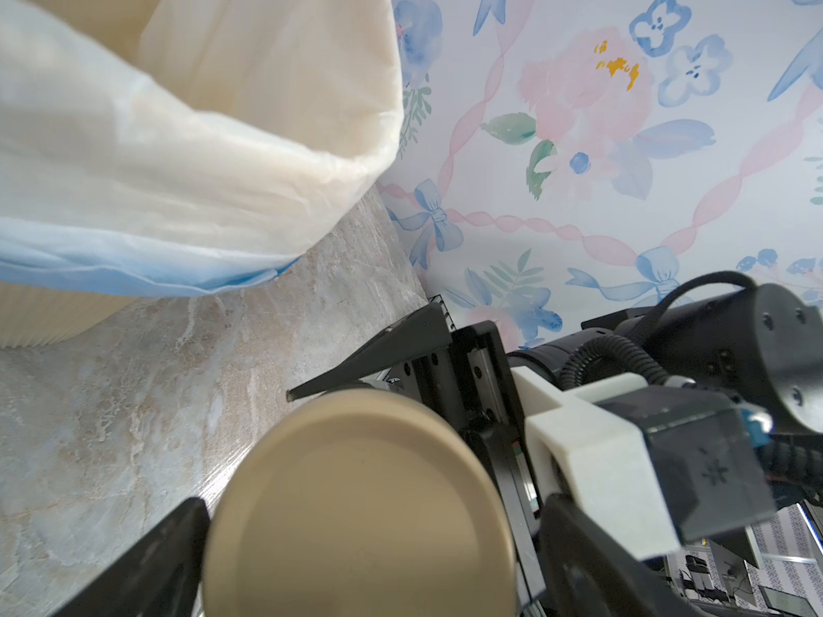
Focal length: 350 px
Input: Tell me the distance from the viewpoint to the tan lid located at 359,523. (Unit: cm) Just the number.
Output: 8.3
